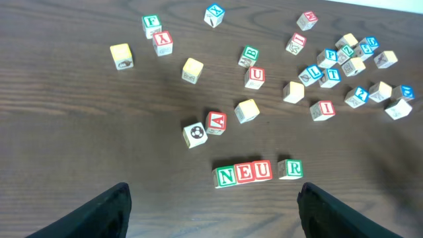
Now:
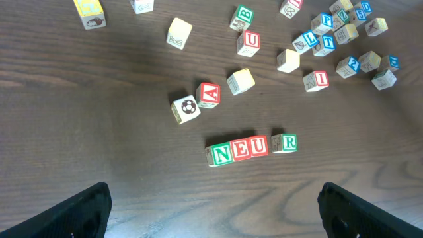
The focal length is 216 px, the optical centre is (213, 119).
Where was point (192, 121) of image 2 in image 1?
[200, 146]
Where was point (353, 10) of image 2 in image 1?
[358, 45]
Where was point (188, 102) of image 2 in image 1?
[197, 128]
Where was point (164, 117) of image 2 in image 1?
[176, 141]
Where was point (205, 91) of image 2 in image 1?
[212, 119]
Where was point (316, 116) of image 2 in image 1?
[324, 144]
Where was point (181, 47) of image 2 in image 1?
[194, 82]
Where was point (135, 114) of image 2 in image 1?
[151, 138]
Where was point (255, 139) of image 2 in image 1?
[259, 164]
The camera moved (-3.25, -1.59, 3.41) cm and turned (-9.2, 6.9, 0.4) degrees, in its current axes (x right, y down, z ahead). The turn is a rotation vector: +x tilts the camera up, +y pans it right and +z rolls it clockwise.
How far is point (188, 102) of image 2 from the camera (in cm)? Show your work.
Match in image 1: (197, 128)
Lens distortion: small
Without the rotation = (197, 128) rotated by (9.2, -6.9, -0.4) degrees = (170, 93)
Disparity in x = 170 - 188 = -18 px
Pixels from centre = 170 - 213 = -43 px
Depth = (focal length * move right - pixels from centre * move ahead) / disparity = (216 * (-3.25) - (-43) * 3.41) / (-18) = (-702 - (-146.63)) / (-18) = -555.37 / (-18) = 30.9 cm
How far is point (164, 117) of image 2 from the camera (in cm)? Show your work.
Match in image 1: (176, 141)
Lens distortion: small
Without the rotation = (176, 141) rotated by (9.2, -6.9, -0.4) degrees = (149, 107)
Disparity in x = 149 - 164 = -15 px
Pixels from centre = 149 - 213 = -64 px
Depth = (focal length * move right - pixels from centre * move ahead) / disparity = (216 * (-3.25) - (-64) * 3.41) / (-15) = (-702 - (-218.24)) / (-15) = -483.76 / (-15) = 32.3 cm
